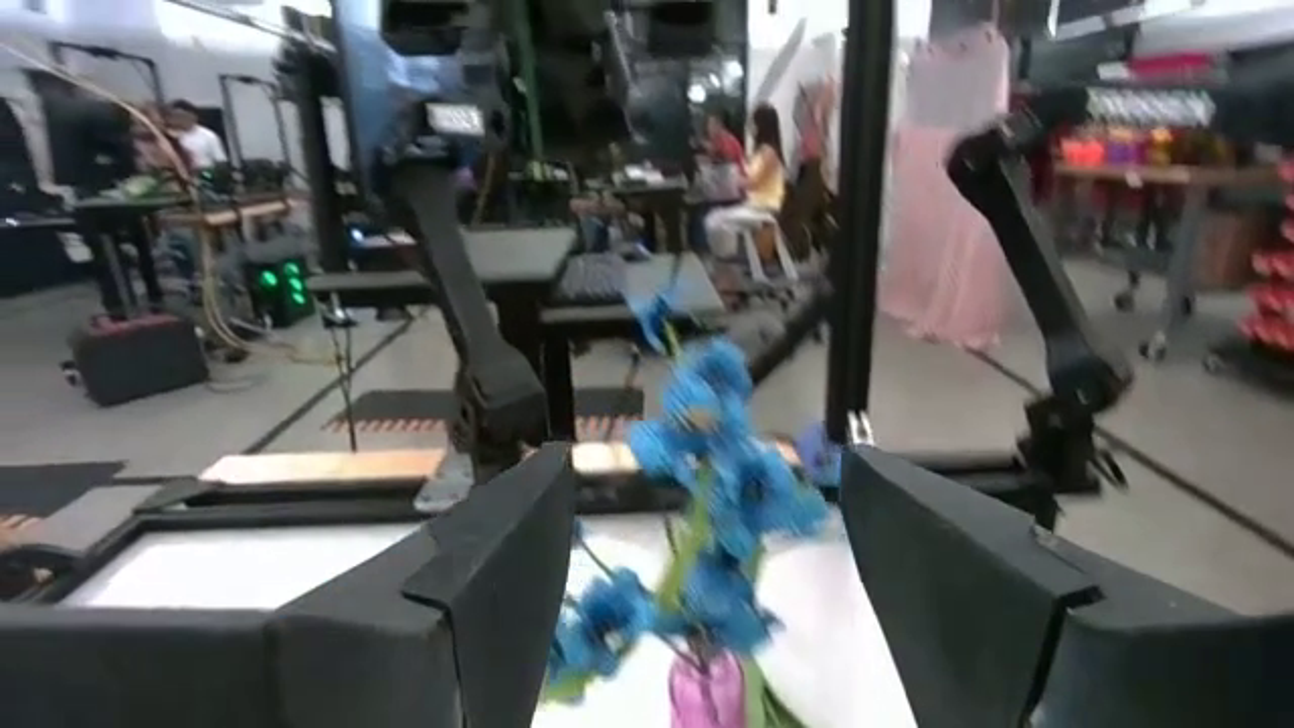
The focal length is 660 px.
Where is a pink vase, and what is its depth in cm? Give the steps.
Position in the image: (708, 688)
Endpoints: (670, 692), (742, 689)
Size in the image = √((742 - 670)² + (692 - 689)²) = 72 px
True size ≈ 4.2 cm
Depth = focal length · true size / size in the image = 660 · 4.2 / 72 = 38.5 cm
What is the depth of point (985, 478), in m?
0.71
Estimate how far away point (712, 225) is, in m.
3.80
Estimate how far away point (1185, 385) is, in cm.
333.3
